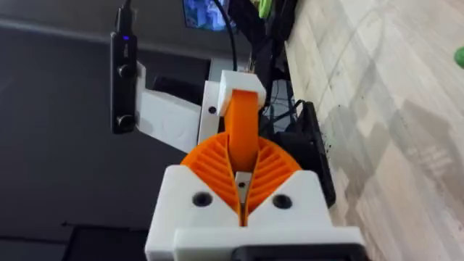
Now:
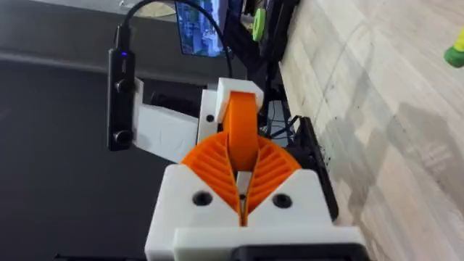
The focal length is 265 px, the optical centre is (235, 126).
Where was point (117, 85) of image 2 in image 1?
[119, 69]
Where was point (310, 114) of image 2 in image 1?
[314, 99]
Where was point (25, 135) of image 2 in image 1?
[29, 105]
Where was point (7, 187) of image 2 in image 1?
[14, 156]
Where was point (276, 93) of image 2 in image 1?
[281, 72]
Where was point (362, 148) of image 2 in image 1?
[363, 140]
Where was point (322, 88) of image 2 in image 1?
[327, 74]
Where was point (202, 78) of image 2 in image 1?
[205, 52]
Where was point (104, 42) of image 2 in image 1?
[105, 11]
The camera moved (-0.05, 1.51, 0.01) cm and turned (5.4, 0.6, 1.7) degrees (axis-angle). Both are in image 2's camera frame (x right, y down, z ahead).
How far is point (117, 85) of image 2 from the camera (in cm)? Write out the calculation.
Same point in image 1: (119, 69)
Lens distortion: small
Corrected for the turn = (119, 69) rotated by (-5.4, -0.6, -1.7) degrees = (116, 98)
Parallax in y = 98 - 85 = 13 px
Pixels from centre = 98 - 126 = -28 px
Depth = (focal length · move down - pixels from centre · move ahead) / parallax = (265 · 1.51 - (-28) · 0.01) / 13 = (400.15 - (-0.28)) / 13 = 400.43 / 13 = 30.8 cm
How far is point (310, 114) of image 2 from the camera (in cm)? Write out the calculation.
Same point in image 1: (314, 99)
Lens distortion: small
Corrected for the turn = (314, 99) rotated by (-5.4, -0.6, -1.7) degrees = (310, 122)
Parallax in y = 122 - 114 = 8 px, too small to triangulate
Estimated depth ≈ 49.7 cm
